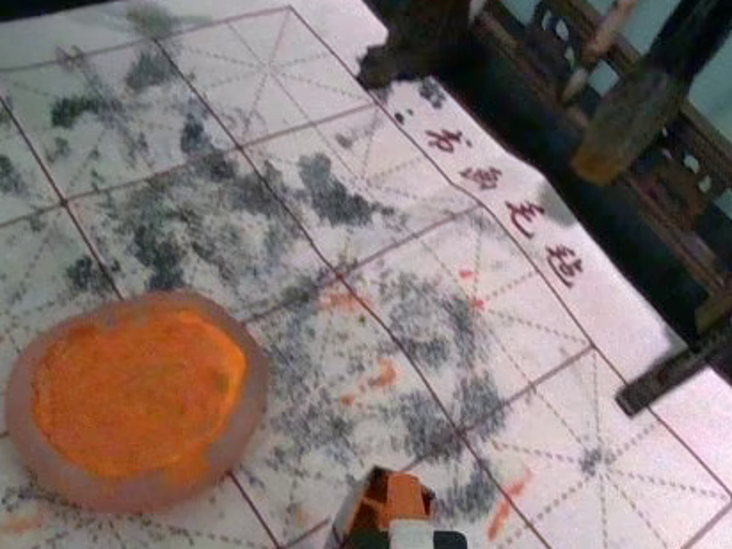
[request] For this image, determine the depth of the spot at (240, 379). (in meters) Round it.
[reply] 0.29 meters.
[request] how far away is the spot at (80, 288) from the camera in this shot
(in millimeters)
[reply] 322 millimeters.
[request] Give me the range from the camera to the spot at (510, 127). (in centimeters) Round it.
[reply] 45 centimeters.
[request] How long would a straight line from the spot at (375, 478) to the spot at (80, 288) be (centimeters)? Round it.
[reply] 17 centimeters.
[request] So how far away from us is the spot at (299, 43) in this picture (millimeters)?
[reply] 459 millimeters.
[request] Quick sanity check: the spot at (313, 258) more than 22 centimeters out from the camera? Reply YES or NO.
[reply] YES.
